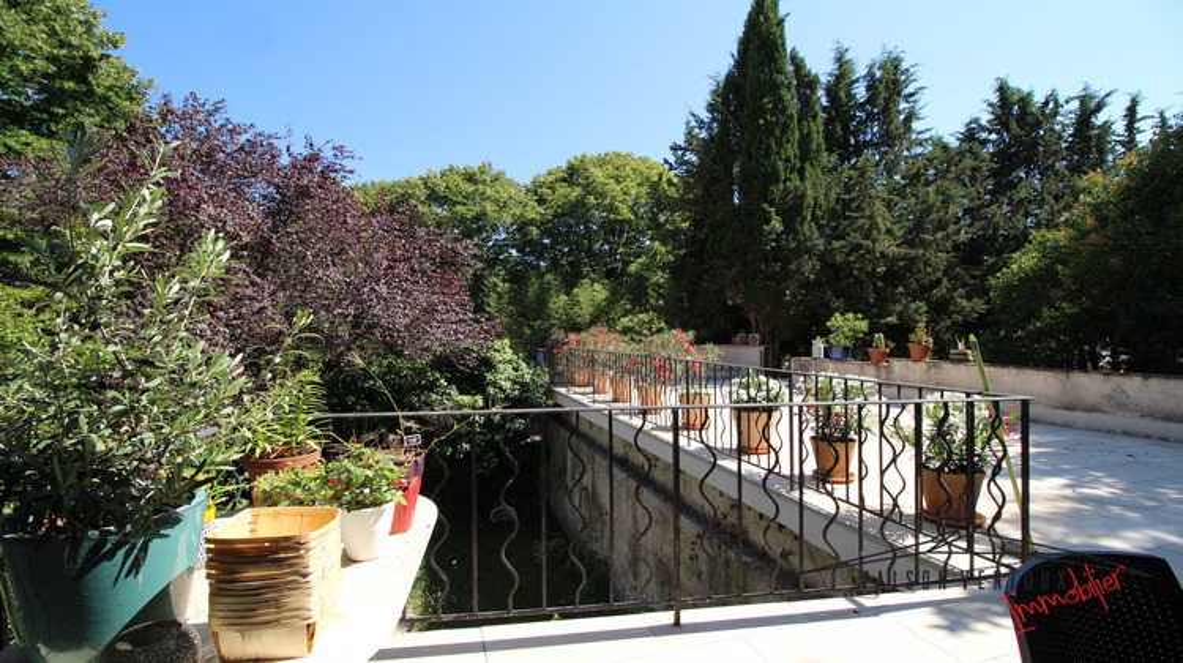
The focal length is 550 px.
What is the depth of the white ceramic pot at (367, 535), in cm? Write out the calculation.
Endpoints: (367, 507), (367, 561)
True size: about 15.6 cm
Size in the image = 561 - 507 = 54 px
Depth = focal length * true size / size in the image = 550 * 15.6 / 54 = 158.9 cm
